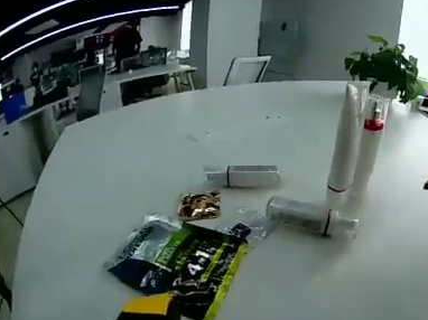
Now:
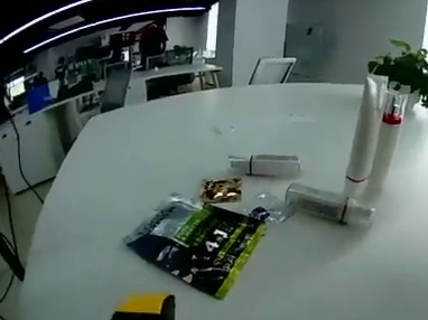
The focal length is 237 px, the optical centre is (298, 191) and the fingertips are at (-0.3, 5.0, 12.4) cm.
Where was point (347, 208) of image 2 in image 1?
[330, 221]
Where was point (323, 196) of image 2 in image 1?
[304, 209]
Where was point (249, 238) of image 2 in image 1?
[231, 259]
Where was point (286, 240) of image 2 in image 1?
[270, 257]
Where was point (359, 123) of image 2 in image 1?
[339, 130]
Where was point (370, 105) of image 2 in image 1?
[351, 112]
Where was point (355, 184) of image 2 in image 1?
[337, 193]
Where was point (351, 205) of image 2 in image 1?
[334, 217]
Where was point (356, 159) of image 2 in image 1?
[338, 167]
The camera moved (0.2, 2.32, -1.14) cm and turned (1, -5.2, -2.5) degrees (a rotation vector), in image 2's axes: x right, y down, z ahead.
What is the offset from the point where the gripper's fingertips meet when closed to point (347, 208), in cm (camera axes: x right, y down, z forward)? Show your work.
Match in image 1: (330, 221)
Lens distortion: small
Corrected for the turn = (330, 221) rotated by (-1, 5.2, 2.5) degrees = (351, 228)
Shift in y = 228 − 208 = 20 px
Pixels from centre = 228 − 191 = 37 px
Depth = (focal length × move down − pixels from centre × move ahead) / shift = (237 × 2.32 − 37 × (-1.14)) / 20 = (549.84 − (-42.18)) / 20 = 592.02 / 20 = 29.6 cm
Right of the camera = (x − centre x) × depth / focal length = (347 − 298) × 29.6 / 237 = 6.1 cm
Down from the camera = (y − centre y) × depth / focal length = (208 − 191) × 29.6 / 237 = 2.1 cm
Offset = (right, down, depth) − fingertips = (6.1, 2.1, 29.6) − (-0.3, 5.0, 12.4) = (6.4, -2.9, 17.2) cm
Between the fingers? no
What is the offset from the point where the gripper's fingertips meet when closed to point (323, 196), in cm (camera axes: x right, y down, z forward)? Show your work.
Match in image 1: (304, 209)
Lens distortion: small
Corrected for the turn = (304, 209) rotated by (-1, 5.2, 2.5) degrees = (325, 214)
Shift in y = 214 − 196 = 18 px
Pixels from centre = 214 − 191 = 23 px
Depth = (focal length × move down − pixels from centre × move ahead) / shift = (237 × 2.32 − 23 × (-1.14)) / 18 = (549.84 − (-26.22)) / 18 = 576.06 / 18 = 32.0 cm
Right of the camera = (x − centre x) × depth / focal length = (323 − 298) × 32.0 / 237 = 3.4 cm
Down from the camera = (y − centre y) × depth / focal length = (196 − 191) × 32.0 / 237 = 0.7 cm
Offset = (right, down, depth) − fingertips = (3.4, 0.7, 32.0) − (-0.3, 5.0, 12.4) = (3.7, -4.3, 19.6) cm
Between the fingers? no
